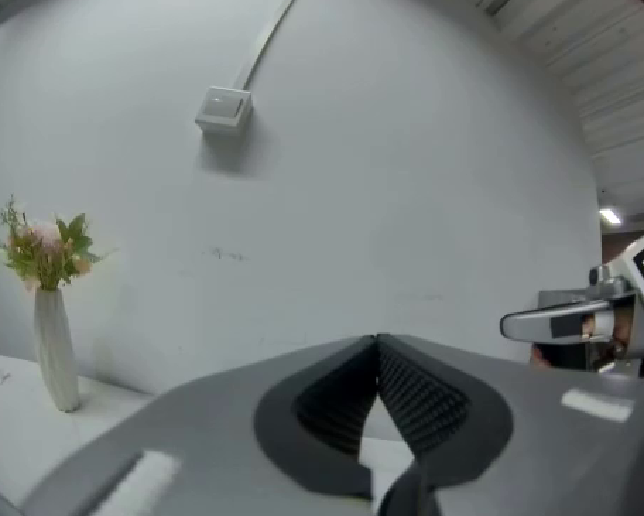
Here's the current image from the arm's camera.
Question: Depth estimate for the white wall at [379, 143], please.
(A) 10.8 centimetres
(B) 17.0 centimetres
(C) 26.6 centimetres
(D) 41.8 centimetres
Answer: D

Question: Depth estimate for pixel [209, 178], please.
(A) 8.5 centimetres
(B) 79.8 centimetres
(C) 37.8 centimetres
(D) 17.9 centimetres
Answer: C

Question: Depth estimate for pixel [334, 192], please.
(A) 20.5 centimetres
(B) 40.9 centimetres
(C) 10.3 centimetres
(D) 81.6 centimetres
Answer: B

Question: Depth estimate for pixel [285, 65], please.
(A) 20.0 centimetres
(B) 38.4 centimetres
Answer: B

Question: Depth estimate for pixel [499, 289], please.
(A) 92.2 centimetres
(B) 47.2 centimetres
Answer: B

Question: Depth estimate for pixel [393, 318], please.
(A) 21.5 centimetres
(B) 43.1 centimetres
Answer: B

